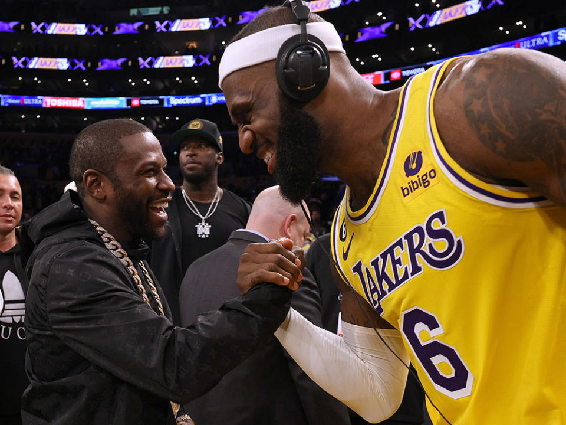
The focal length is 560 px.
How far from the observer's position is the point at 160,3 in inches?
1085

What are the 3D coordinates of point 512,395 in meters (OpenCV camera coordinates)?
(0.55, 0.44, 1.36)

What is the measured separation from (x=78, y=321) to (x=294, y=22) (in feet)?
3.56

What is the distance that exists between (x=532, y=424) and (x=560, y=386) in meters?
0.11

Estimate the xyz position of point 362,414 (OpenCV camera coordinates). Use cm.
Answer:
(26, 65, 183)

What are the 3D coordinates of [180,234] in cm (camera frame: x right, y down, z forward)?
(-77, 16, 421)

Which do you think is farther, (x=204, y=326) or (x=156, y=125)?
(x=156, y=125)

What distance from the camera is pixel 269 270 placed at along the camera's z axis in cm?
171

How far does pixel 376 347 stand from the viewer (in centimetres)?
182

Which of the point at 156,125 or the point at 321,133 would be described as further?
the point at 156,125

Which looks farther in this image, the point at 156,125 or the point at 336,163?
the point at 156,125

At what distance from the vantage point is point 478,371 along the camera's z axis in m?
1.38

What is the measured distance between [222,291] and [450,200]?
134 centimetres

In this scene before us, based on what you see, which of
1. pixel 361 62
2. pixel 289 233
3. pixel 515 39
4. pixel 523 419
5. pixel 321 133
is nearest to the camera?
pixel 523 419

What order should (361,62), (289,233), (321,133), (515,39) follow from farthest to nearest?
(361,62), (515,39), (289,233), (321,133)

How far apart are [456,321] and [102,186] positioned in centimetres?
127

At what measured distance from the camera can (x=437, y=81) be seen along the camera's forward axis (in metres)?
1.39

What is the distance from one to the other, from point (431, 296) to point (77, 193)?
51.6 inches

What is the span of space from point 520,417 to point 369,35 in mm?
23800

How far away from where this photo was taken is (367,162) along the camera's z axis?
1594mm

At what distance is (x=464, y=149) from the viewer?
4.25 ft

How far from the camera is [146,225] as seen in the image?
207 centimetres

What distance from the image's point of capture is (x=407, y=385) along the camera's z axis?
126 inches
